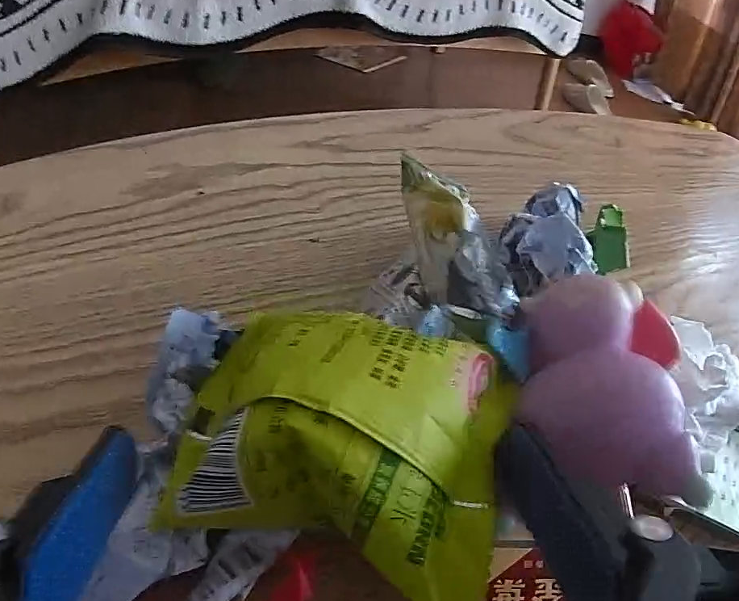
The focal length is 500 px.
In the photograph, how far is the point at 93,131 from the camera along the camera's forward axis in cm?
104.1

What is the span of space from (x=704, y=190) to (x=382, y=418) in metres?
0.377

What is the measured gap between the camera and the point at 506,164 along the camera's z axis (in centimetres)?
29.3

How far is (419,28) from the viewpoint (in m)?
0.862

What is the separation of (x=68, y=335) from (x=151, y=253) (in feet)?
0.177

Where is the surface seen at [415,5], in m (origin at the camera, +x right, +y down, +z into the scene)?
(0.102, -0.559, 0.822)

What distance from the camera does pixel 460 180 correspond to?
27.3cm

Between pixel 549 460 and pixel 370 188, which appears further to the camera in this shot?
pixel 370 188

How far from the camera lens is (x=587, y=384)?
11.7 cm

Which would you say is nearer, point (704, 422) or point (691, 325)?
point (704, 422)

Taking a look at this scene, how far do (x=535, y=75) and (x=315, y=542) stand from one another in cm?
184.6

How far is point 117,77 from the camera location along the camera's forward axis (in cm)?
124.1

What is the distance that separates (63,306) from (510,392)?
0.174m

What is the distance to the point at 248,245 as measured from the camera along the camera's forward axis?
21.5cm

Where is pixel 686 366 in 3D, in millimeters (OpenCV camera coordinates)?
(114, 23, 149)

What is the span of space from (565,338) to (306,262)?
0.121m

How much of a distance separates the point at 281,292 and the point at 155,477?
100 millimetres

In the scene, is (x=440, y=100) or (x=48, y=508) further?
(x=440, y=100)

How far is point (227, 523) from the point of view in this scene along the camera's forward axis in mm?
105

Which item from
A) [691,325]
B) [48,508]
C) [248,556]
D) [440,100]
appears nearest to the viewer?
[48,508]

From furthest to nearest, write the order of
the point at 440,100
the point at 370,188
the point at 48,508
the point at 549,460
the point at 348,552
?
the point at 440,100 > the point at 370,188 > the point at 348,552 > the point at 549,460 > the point at 48,508

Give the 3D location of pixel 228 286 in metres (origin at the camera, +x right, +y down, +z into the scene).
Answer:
(-0.058, -0.006, 0.198)

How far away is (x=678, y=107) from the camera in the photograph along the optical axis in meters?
1.712
